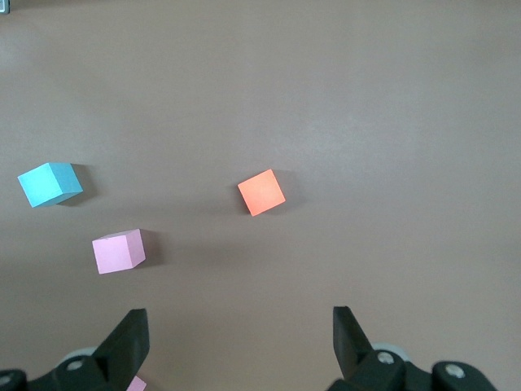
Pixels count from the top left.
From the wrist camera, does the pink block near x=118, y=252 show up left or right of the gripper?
Hmm, left.
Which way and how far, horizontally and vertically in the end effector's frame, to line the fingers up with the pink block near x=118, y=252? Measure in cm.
The sideways and vertical offset from the gripper's axis to the pink block near x=118, y=252 is 23.2 cm to the left and 7.8 cm down.
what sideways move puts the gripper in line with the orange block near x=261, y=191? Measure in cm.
1.3 cm to the right to line up with the orange block near x=261, y=191.
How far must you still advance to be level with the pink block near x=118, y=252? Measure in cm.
Roughly 36.8 cm ahead of the tips.
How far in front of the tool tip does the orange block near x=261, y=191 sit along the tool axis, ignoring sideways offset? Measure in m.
That'd be 0.367 m.
